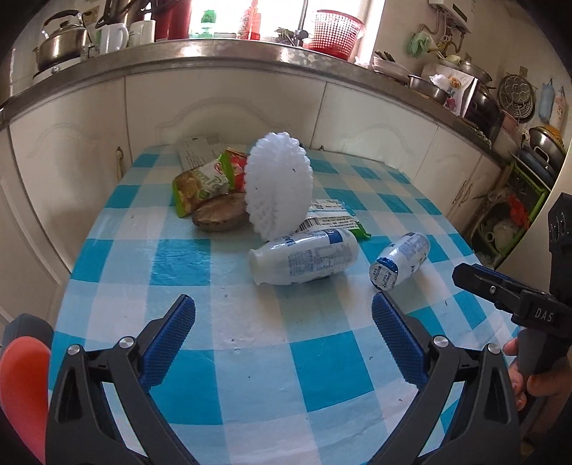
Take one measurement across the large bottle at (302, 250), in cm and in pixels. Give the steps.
True span ≈ 3.9 cm
Edge pixels: (300, 233), (308, 281)
Span in the image = sqrt((308 - 300)^2 + (281 - 233)^2) = 49 px
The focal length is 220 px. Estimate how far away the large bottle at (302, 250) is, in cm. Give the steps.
Depth = focal length * true span / span in the image = 220 * 3.9 / 49 = 17.5 cm
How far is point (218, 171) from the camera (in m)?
0.230
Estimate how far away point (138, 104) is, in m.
0.293
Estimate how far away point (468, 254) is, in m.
0.285
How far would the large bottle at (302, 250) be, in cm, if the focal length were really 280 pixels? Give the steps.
Depth = focal length * true span / span in the image = 280 * 3.9 / 49 = 22.3 cm
